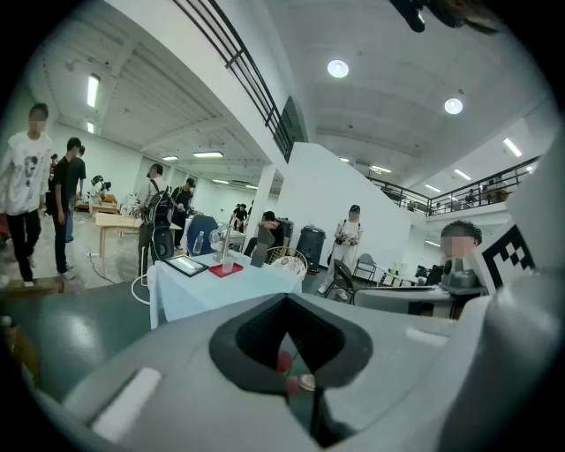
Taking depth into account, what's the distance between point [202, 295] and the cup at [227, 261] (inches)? About 9.5 in, straight-line.
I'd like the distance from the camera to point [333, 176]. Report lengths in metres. Around 3.512 m.
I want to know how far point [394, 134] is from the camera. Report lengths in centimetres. 366.1 cm, roughly.
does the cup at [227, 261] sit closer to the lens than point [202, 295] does No
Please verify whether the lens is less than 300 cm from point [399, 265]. Yes
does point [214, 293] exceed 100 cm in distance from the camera No
